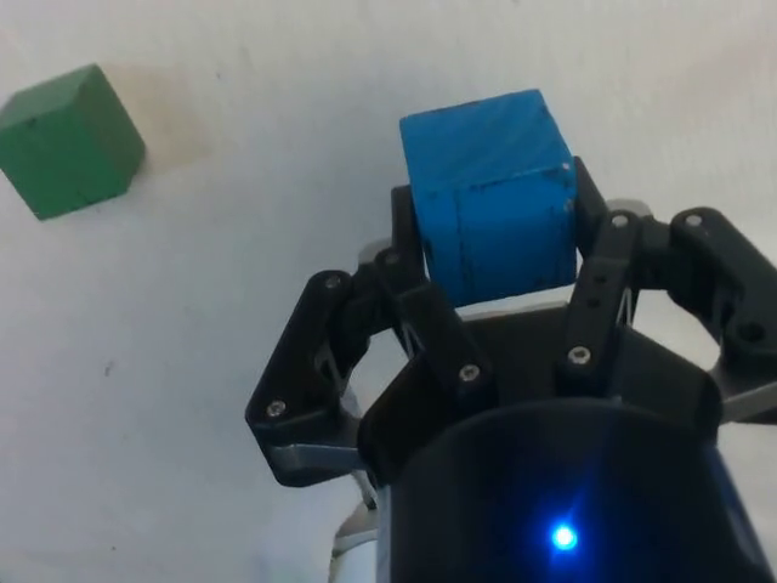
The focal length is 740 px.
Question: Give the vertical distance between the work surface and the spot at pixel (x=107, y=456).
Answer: around 0.0 cm

